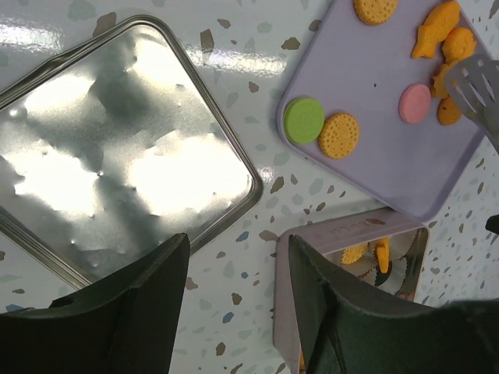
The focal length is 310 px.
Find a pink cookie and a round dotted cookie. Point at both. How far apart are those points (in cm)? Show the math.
Pink cookie: pixel (415, 104), depth ≈ 34.7 cm
Round dotted cookie: pixel (338, 138), depth ≈ 31.1 cm
Gap in the image plane ≈ 10.8 cm
Depth gap = 34.7 - 31.1 = 3.6 cm
Straight-line distance = √(gap in the image plane² + depth gap²) = √(10.8² + 3.6²) = 11.4 cm
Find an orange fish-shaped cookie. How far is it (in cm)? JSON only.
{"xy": [442, 19], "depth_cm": 31.2}
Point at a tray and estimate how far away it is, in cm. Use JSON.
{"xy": [357, 68], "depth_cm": 30.6}
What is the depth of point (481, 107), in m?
0.303
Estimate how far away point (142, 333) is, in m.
0.085
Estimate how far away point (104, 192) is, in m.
0.246
